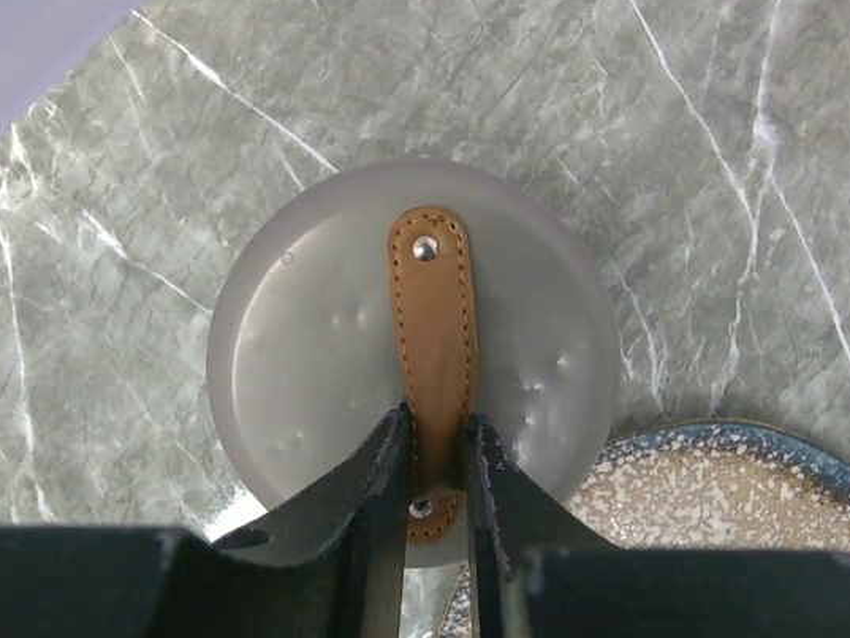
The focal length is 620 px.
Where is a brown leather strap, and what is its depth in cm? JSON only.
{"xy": [431, 285], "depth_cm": 14.3}
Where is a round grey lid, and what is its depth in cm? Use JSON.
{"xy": [304, 368], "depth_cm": 14.8}
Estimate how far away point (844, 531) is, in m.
0.324
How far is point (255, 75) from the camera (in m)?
0.319
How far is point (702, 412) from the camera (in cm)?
33.1
